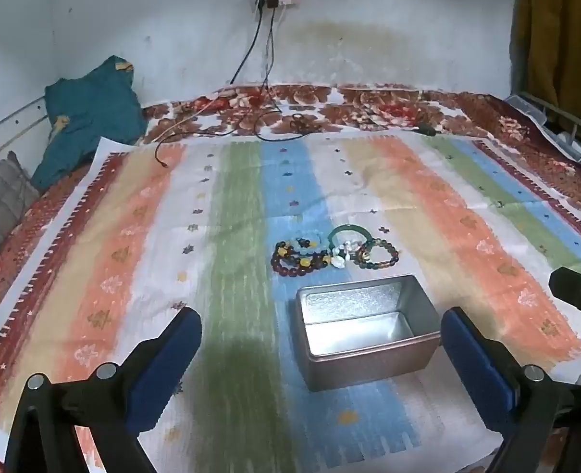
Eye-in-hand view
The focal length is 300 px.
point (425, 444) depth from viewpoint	0.210 m
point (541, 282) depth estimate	0.366 m
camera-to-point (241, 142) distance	0.806 m
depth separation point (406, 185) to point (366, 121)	0.316 m
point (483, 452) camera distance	0.183 m
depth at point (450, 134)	0.917 m
